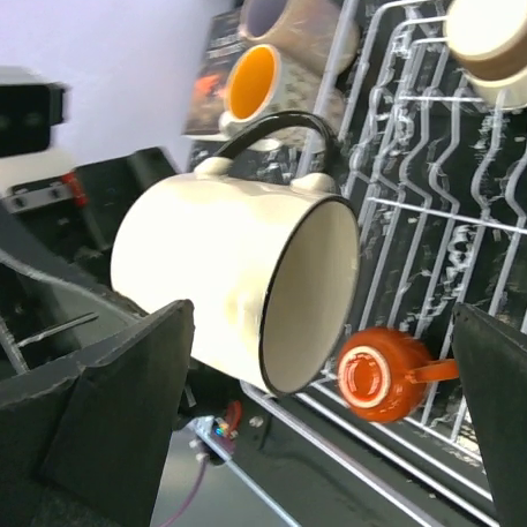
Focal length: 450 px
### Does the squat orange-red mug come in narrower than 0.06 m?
No

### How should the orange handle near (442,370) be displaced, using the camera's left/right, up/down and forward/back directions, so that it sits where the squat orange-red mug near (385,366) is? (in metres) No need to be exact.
left: 0.05; up: 0.00; forward: 0.00

